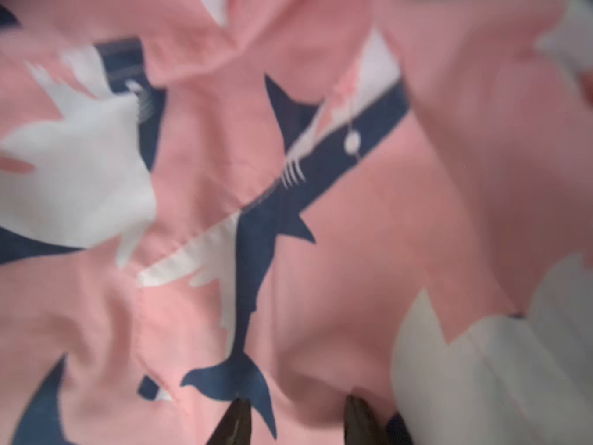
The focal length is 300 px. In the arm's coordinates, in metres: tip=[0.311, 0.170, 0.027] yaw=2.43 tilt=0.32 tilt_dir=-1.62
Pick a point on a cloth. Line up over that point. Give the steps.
Cloth: at (288, 196)
Going straight down, the gripper lands at: (297, 392)
Error right in the image ≈ -0.006 m
Error up in the image ≈ 0.064 m
Image right, in the arm's axes = (cos(yaw), sin(yaw)) = (cos(2.43), sin(2.43)) = (-0.757, 0.653)
Image up, in the arm's axes = (-sin(yaw), cos(yaw)) = (-0.653, -0.757)
Move = error right × image right + error up × image up = -0.006 × (-0.757, 0.653) + 0.064 × (-0.653, -0.757) = (-0.037, -0.052) m
Target = tip + move = (0.311, 0.170) + (-0.037, -0.052) = (0.274, 0.118) m
Length of the move = √((-0.037)² + (-0.052)²) = 0.064 m
Lined up already (within 0.02 m)? 0.064 ≥ 0.02, so no
